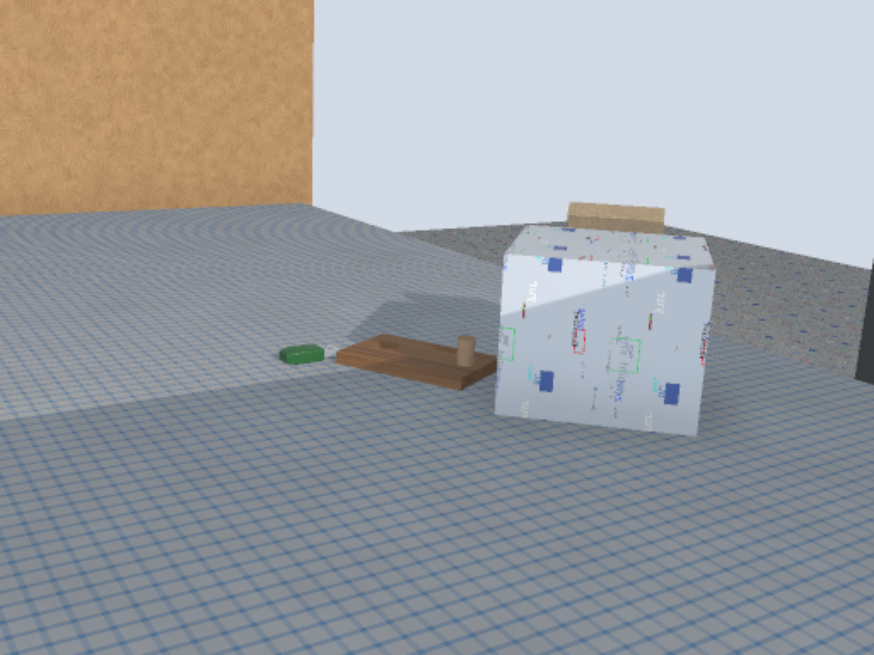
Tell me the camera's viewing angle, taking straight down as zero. About 75 degrees.
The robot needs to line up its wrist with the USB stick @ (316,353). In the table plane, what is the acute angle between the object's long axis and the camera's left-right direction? About 34 degrees.
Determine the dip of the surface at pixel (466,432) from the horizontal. About 0 degrees.
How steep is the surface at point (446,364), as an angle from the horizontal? About 0 degrees.
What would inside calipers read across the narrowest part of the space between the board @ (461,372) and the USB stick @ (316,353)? About 0.4 cm.
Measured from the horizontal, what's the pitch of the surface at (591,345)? About 90 degrees.
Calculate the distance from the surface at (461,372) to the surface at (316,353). About 9.6 cm.
